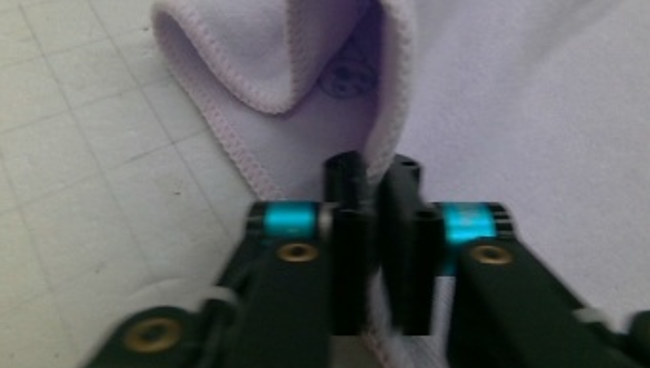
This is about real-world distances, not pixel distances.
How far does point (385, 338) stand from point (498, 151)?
0.217ft

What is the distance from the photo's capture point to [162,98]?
126mm

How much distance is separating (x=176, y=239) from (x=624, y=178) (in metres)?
0.132

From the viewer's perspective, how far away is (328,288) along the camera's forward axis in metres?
0.063

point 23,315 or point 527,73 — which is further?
point 527,73

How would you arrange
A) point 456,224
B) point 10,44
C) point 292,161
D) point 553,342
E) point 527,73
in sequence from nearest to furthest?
point 553,342 < point 456,224 < point 292,161 < point 10,44 < point 527,73

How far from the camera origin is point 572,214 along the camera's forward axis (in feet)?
0.364

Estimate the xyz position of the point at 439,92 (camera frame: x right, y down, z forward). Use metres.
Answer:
(0.036, -0.029, 0.128)

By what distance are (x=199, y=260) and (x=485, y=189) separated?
0.076 meters

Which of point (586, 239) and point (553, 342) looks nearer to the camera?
point (553, 342)

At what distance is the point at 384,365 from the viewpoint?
8.3cm

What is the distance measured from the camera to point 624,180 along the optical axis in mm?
125

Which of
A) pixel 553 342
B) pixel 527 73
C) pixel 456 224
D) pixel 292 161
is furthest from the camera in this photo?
pixel 527 73

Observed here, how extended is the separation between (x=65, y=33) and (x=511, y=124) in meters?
0.145

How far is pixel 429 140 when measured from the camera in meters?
0.116

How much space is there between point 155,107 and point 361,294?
85 mm

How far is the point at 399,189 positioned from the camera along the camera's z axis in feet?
0.278

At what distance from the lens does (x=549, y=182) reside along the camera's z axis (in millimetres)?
117

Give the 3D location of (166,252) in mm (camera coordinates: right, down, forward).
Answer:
(-39, 17, 103)

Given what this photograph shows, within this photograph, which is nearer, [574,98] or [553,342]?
[553,342]

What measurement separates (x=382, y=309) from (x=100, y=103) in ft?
0.323

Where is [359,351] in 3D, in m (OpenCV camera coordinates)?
(0.007, 0.034, 0.084)

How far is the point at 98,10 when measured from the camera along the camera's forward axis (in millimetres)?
139
